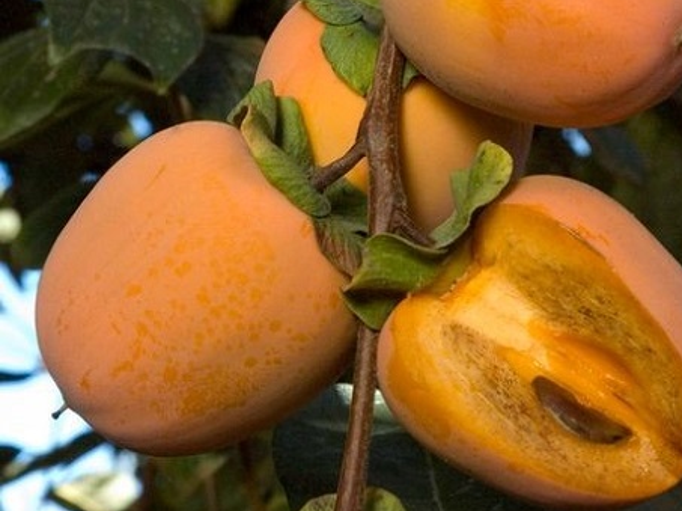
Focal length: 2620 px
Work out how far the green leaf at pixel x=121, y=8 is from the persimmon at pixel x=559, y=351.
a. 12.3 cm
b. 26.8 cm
b
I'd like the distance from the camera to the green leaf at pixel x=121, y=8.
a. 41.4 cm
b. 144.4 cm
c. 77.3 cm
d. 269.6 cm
c
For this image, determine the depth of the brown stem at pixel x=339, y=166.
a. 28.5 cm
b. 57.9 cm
b
